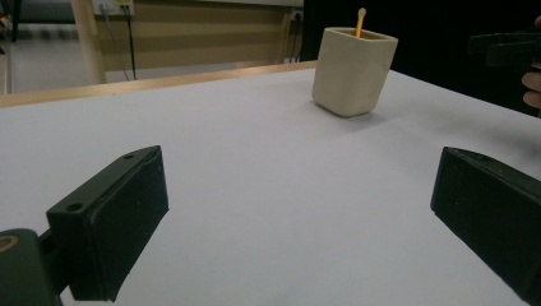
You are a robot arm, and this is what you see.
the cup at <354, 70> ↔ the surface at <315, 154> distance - 13.3 cm
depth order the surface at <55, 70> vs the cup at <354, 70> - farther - the surface at <55, 70>
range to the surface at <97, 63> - 145.2 cm
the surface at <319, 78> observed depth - 40.1 cm
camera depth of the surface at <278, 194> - 24.7 cm
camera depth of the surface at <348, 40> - 34.9 cm
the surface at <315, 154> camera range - 30.9 cm
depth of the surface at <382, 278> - 18.8 cm
